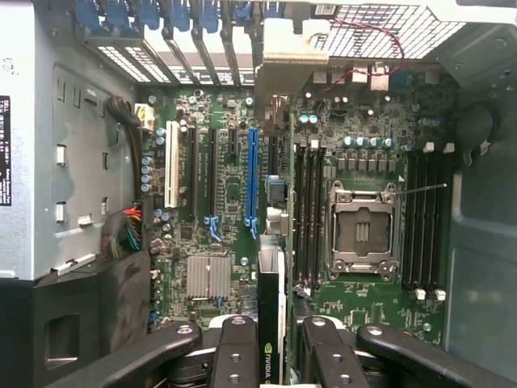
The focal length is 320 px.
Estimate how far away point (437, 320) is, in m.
0.33
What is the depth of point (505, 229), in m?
0.26
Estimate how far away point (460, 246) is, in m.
0.31
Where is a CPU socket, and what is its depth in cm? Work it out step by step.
Position in the image: (359, 217)
Endpoints: (361, 191), (361, 272)
Apparent size = 272 − 191 = 81 px
Real size ≈ 8.4 cm
Distance = focal length × real size ÷ apparent size = 320 × 8.4 ÷ 81 = 33.2 cm
